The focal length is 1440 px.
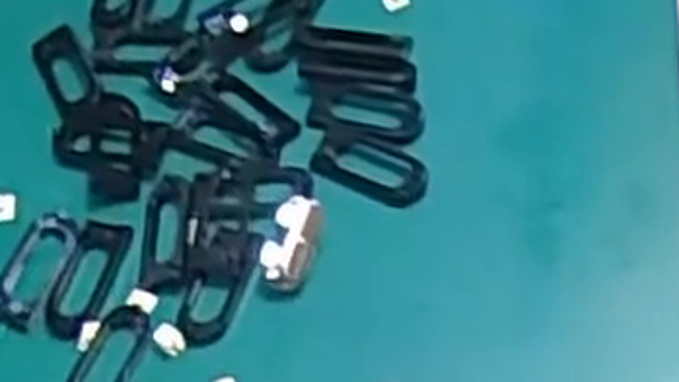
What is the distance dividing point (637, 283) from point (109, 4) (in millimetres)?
152

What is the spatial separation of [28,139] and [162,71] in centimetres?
3.6

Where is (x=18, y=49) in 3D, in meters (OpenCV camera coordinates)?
(-0.080, -0.035, 0.368)

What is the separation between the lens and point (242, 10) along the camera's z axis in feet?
1.18

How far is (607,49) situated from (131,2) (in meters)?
0.12

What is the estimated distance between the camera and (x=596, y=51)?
34.7 cm

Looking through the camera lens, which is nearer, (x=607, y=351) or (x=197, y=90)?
(x=607, y=351)

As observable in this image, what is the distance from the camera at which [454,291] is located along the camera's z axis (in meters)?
0.32

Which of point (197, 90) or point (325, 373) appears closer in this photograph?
point (325, 373)

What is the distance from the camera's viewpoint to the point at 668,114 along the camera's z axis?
334 millimetres

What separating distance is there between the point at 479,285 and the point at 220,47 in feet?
0.30

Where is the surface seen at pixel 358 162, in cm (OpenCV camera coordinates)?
(0.5, -0.7, 33.8)

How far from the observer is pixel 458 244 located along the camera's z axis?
0.32m

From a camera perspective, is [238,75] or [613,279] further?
[238,75]

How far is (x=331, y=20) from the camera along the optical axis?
35.8 cm

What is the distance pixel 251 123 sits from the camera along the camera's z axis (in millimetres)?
345

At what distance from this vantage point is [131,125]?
13.72 inches

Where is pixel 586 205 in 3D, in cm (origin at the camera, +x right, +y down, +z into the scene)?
(5.6, 0.3, 32.4)

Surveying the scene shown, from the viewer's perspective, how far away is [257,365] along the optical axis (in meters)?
0.31

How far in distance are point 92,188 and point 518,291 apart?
0.10m

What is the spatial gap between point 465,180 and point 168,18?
0.09m
